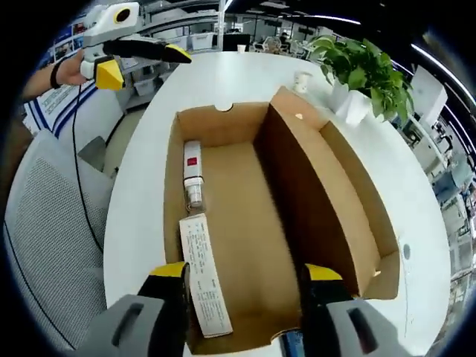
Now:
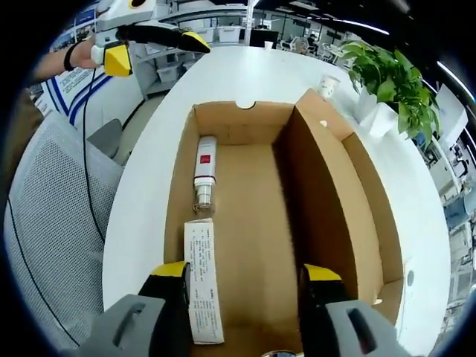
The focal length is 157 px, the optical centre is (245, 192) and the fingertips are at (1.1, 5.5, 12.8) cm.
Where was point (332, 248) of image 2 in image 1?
[323, 234]
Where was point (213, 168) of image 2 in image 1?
[200, 169]
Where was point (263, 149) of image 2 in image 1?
[245, 146]
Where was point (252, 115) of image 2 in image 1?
[231, 116]
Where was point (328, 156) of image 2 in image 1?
[307, 146]
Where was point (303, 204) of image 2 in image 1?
[288, 193]
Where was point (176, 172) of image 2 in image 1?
[167, 175]
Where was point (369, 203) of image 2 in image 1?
[354, 186]
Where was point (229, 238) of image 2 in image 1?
[222, 233]
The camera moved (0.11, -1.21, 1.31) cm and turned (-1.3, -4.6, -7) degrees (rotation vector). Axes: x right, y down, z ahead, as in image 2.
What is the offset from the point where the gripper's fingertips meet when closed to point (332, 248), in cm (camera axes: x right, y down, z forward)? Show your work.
Match in image 1: (323, 234)
Lens distortion: too large to triangulate
Estimated depth ≈ 13.4 cm
Right of the camera ≈ 8.8 cm
Down from the camera ≈ 5.7 cm
Offset = (right, down, depth) − fingertips = (8.8, 5.7, 13.4) − (1.1, 5.5, 12.8) = (7.7, 0.2, 0.6) cm
Between the fingers? no
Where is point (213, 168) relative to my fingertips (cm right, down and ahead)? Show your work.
Match in image 1: (200, 169)
Lens distortion: small
Corrected for the turn = (200, 169) rotated by (1.3, 4.6, 7) degrees = (216, 161)
Parallax in y = 161 − 168 = -7 px, too small to triangulate
Estimated depth ≈ 21.0 cm
Right of the camera = (x − centre x) × depth ÷ focal length = (213 − 245) × 21.0 ÷ 157 = -4.3 cm
Down from the camera = (y − centre y) × depth ÷ focal length = (168 − 192) × 21.0 ÷ 157 = -3.2 cm
Offset = (right, down, depth) − fingertips = (-4.3, -3.2, 21.0) − (1.1, 5.5, 12.8) = (-5.4, -8.7, 8.2) cm
Between the fingers? no
